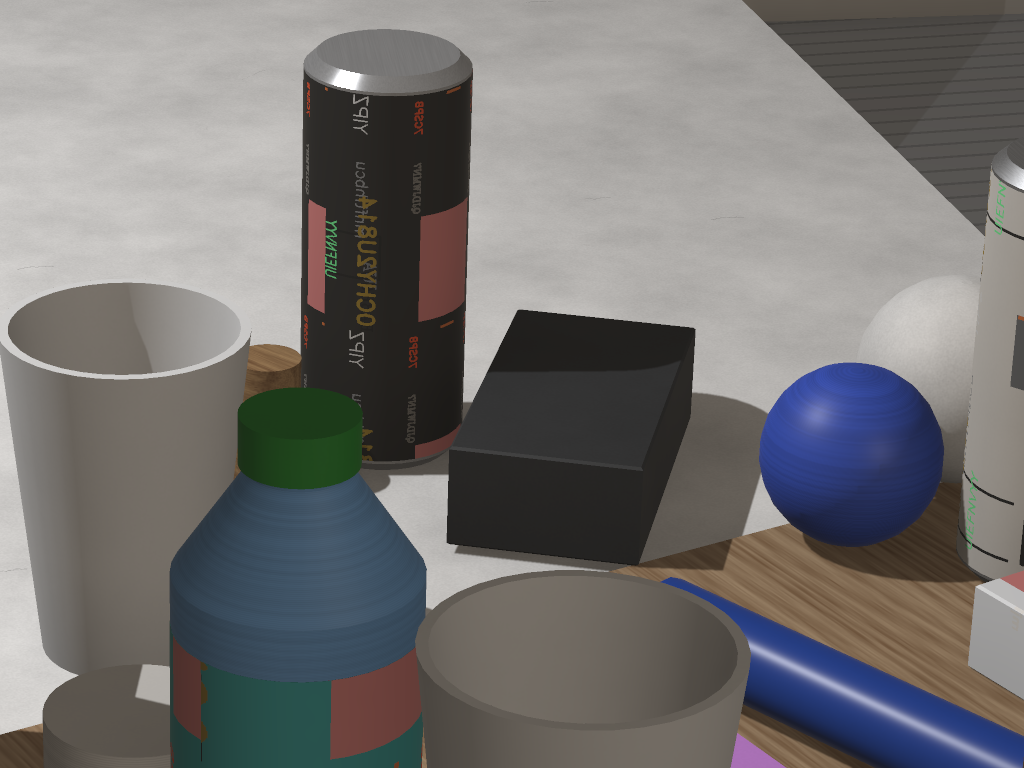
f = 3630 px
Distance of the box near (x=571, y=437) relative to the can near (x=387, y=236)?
About 8.7 cm.
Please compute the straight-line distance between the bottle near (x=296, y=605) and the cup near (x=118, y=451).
About 15.3 cm.
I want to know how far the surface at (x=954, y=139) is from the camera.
About 421.2 cm.
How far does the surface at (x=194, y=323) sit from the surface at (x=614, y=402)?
About 15.5 cm.
